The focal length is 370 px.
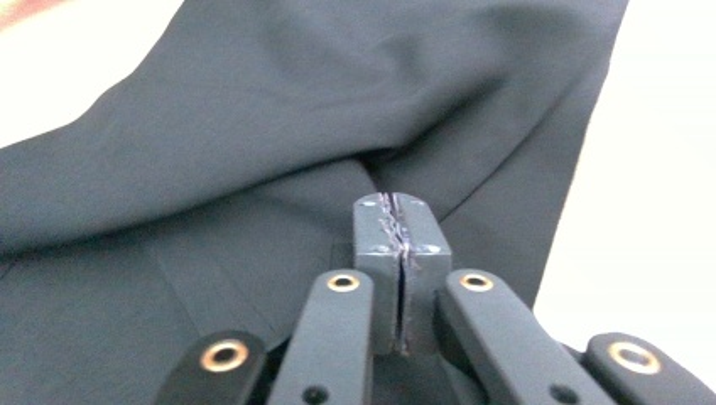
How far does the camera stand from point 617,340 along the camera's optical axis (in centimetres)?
5.7

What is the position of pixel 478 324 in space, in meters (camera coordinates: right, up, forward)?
(0.020, -0.020, 0.060)

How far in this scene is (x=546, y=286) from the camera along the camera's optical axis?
0.415 feet

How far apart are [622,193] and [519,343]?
12.9 centimetres

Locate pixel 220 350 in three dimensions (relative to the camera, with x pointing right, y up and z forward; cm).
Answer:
(-2.1, -2.3, 5.7)

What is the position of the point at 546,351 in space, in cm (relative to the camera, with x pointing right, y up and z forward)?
(2.8, -2.2, 5.4)

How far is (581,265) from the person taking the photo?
0.465 feet

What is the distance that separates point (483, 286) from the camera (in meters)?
0.07

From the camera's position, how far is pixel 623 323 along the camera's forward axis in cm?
12.9

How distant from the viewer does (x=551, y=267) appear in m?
0.13

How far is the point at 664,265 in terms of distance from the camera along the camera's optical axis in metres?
0.14

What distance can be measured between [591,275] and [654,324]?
0.94 inches

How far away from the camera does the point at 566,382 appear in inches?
1.90

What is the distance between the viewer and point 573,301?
0.14 m
